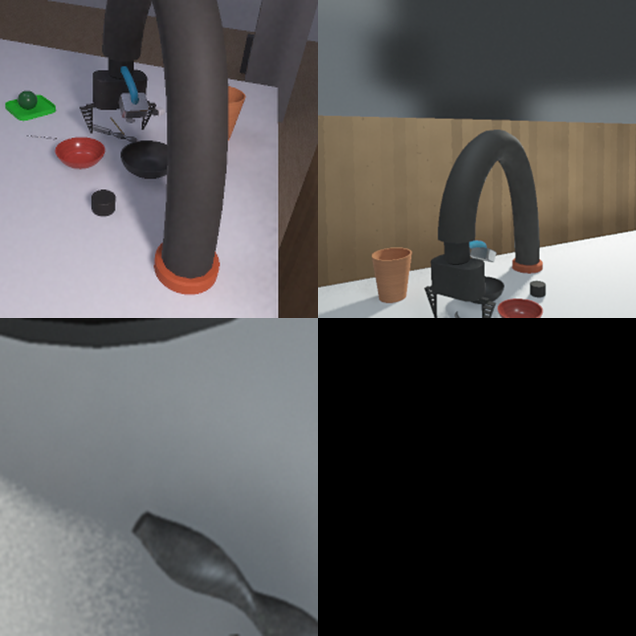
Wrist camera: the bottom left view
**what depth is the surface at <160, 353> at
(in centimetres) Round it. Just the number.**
11

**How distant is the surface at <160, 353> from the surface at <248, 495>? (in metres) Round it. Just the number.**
0.04

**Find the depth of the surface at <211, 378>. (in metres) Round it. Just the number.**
0.11

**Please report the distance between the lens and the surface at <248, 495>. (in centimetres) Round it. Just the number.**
12

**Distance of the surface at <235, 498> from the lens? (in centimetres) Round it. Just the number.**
12

